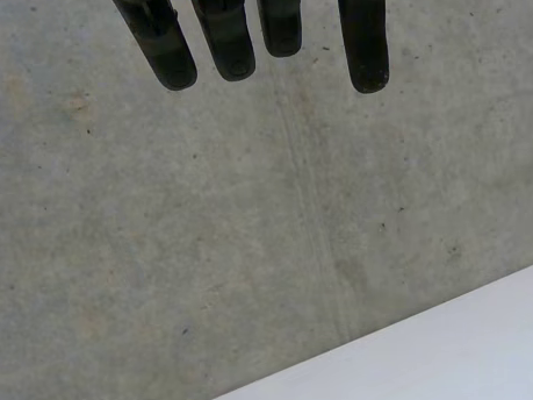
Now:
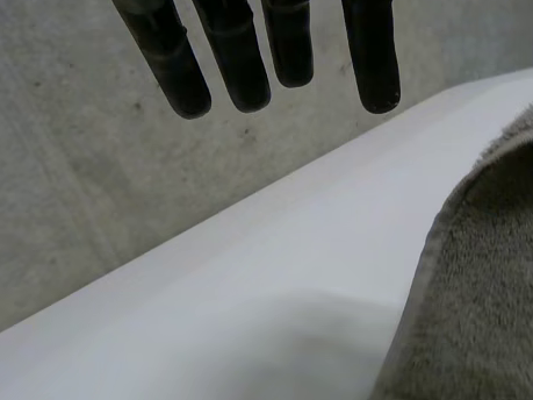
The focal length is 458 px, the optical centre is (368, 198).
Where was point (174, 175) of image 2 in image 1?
[397, 278]
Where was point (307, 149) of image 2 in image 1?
[498, 266]
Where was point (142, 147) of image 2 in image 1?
[380, 255]
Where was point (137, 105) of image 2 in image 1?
[383, 224]
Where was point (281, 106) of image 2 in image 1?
[485, 229]
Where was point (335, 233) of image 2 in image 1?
[525, 380]
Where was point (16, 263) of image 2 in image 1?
[292, 327]
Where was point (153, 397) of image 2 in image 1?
out of view
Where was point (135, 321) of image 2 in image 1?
out of view
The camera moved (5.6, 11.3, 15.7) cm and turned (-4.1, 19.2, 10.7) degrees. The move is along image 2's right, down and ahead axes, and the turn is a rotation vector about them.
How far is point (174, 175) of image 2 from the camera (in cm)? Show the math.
Match in image 1: (397, 278)
Lens distortion: small
With the camera's turn undone = (397, 278) rotated by (4.1, -19.2, -10.7) degrees = (254, 254)
Parallax in x = 254 - 174 = 80 px
Pixels from centre = 254 - 368 = -114 px
Depth = (focal length · move right - pixels from centre · move ahead) / parallax = (458 · 5.6 - (-114) · 15.7) / 80 = (2564.8 - (-1789.8)) / 80 = 4354.6 / 80 = 54.4 cm
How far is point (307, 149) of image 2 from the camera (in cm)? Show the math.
Match in image 1: (498, 266)
Lens distortion: small
With the camera's turn undone = (498, 266) rotated by (4.1, -19.2, -10.7) degrees = (348, 221)
Parallax in y = 221 - 149 = 72 px
Pixels from centre = 221 - 198 = 23 px
Depth = (focal length · move down - pixels from centre · move ahead) / parallax = (458 · 11.3 - 23 · 15.7) / 72 = (5175.4 - 361.1) / 72 = 4814.3 / 72 = 66.9 cm
